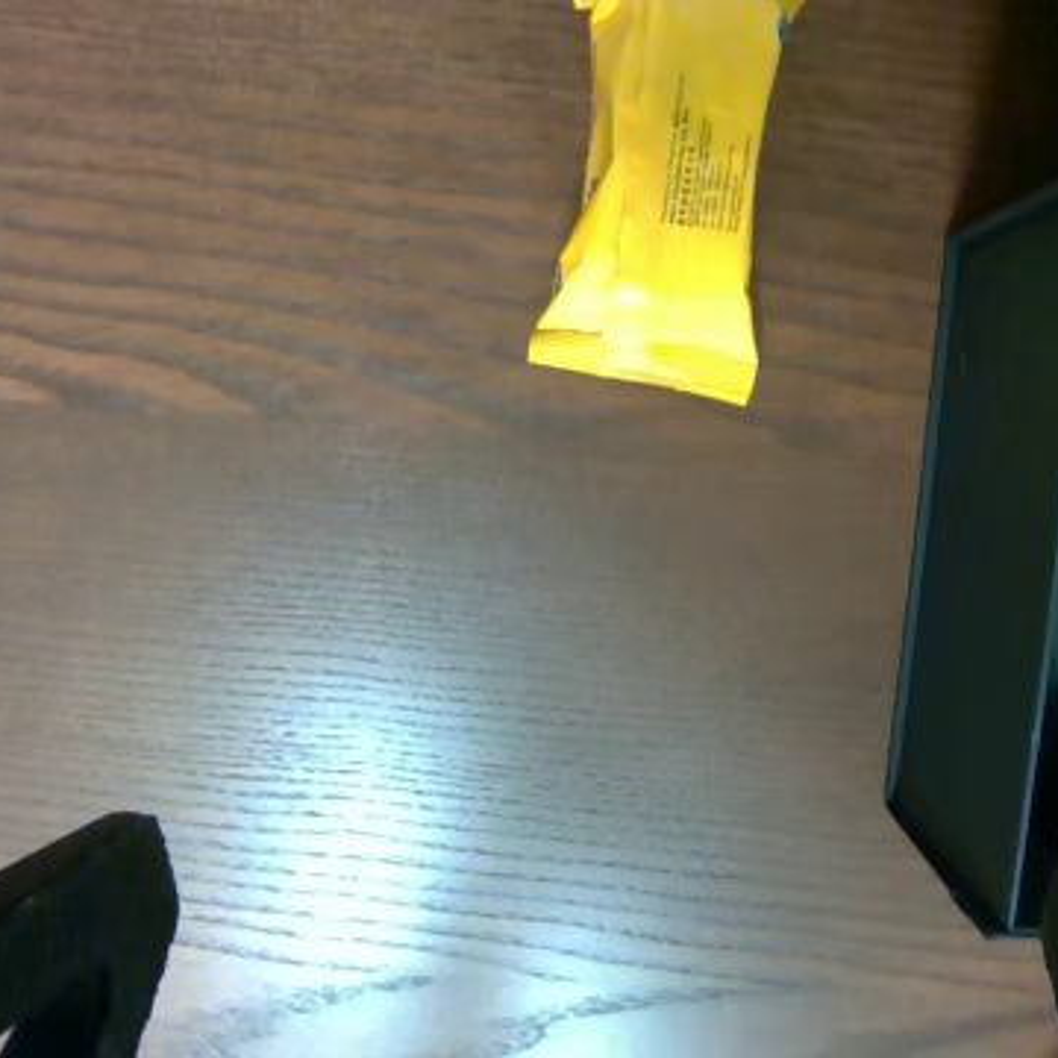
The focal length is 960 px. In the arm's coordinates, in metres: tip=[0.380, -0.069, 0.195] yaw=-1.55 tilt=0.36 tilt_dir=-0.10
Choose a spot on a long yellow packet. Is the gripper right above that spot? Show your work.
Long yellow packet: at (645, 321)
Where the gripper would land: (569, 575)
Error right in the picture ~ 0.021 m
Error up in the picture ~ 0.076 m
Picture right, in the arm's axes = (cos(yaw), sin(yaw)) = (cos(-1.55), sin(-1.55)) = (0.021, -1.000)
Picture up, in the arm's axes = (-sin(yaw), cos(yaw)) = (1.000, 0.021)
Move = error right * picture right + error up * picture up = 0.021 * (0.021, -1.000) + 0.076 * (1.000, 0.021) = (0.076, -0.019) m
Goal = tip + move = (0.380, -0.069) + (0.076, -0.019) = (0.456, -0.088) m
Length of the move = sqrt(0.076**2 + (-0.019)**2) = 0.078 m
Lined up (within 0.02 m)? 0.078 >= 0.02, so no
